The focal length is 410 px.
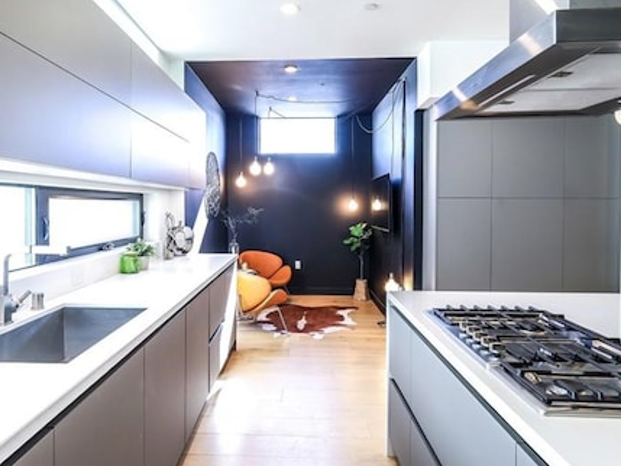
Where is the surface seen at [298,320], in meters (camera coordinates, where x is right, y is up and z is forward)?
(-0.16, -1.09, 5.28)

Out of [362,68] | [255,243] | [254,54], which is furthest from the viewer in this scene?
[255,243]

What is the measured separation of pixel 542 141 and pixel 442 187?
3.23 ft

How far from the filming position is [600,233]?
400cm

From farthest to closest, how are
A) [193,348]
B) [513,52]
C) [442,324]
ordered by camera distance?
[193,348] > [442,324] > [513,52]

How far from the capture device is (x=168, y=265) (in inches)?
131

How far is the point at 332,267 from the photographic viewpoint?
6934mm

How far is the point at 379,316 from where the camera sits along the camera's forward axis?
18.3 feet

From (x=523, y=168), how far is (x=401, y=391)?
2.75 metres

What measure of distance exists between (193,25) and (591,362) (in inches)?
121

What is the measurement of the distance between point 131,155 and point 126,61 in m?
0.51

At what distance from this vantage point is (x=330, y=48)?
3502 mm

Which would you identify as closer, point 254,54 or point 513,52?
point 513,52

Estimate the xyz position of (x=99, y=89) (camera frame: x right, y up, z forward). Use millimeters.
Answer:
(-991, 675, 1838)

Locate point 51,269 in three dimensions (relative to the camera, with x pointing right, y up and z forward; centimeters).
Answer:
(-135, -19, 207)

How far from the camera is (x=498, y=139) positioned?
395 centimetres

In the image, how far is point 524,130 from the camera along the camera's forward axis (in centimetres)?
393

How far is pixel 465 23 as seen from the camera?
3155mm

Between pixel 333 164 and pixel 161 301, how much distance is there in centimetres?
519

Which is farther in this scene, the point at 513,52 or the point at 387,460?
the point at 387,460

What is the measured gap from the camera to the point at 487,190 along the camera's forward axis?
3.95m

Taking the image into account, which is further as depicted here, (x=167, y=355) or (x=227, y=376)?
(x=227, y=376)

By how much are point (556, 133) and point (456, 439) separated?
3497 millimetres
